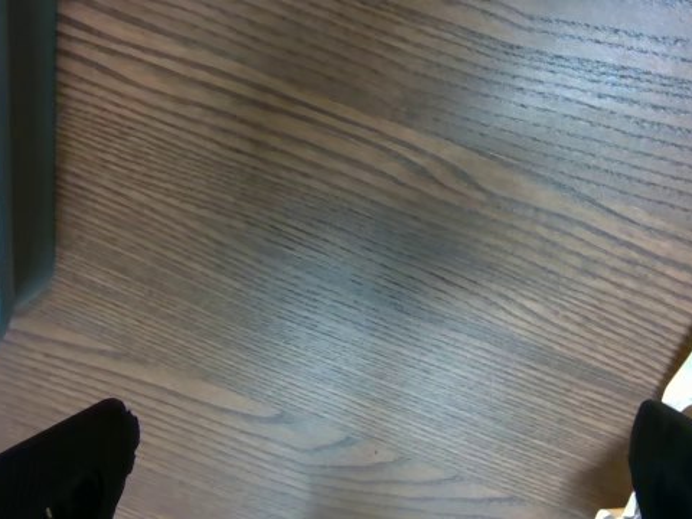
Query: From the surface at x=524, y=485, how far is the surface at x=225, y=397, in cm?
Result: They're about 16.0cm apart.
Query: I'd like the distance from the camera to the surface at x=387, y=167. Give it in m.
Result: Depth: 0.190m.
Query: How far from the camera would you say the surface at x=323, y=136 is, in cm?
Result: About 19.1cm.
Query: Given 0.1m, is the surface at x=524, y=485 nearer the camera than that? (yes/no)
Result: no
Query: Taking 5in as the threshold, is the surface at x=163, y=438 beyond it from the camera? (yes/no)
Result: yes
